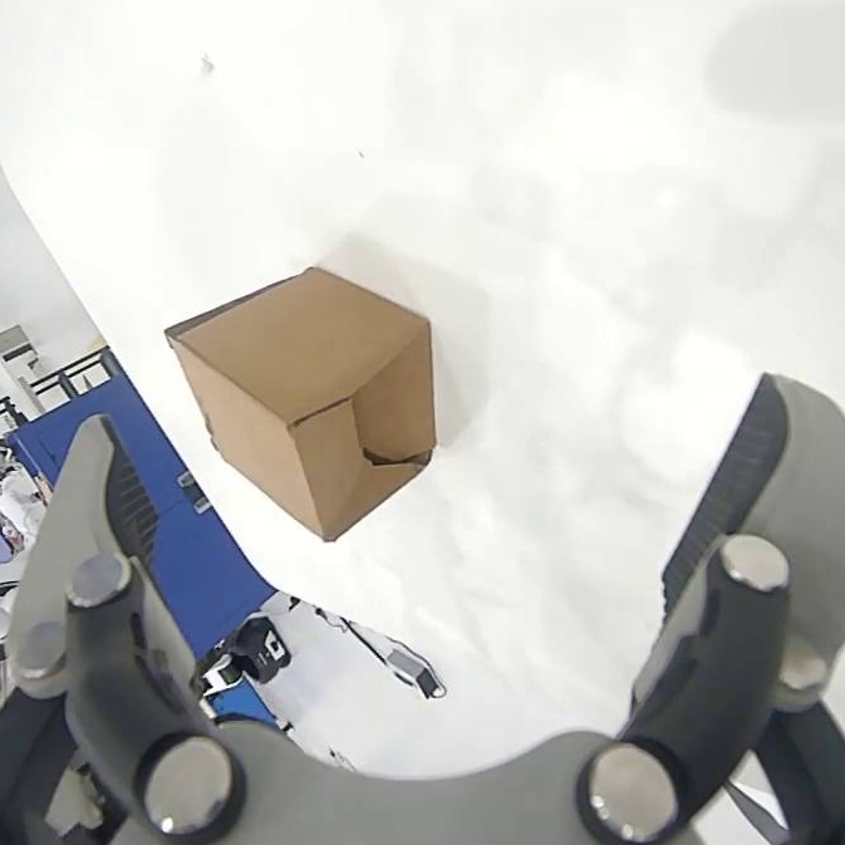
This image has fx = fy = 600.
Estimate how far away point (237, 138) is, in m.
0.296
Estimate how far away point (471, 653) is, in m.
0.405
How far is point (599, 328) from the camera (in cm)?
20.3
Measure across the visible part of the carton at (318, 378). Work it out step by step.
Actual size ≈ 11.9 cm
Edge pixels: (278, 283), (374, 509)
Size in the image = √((374 − 278)² + (509 − 283)²) = 246 px
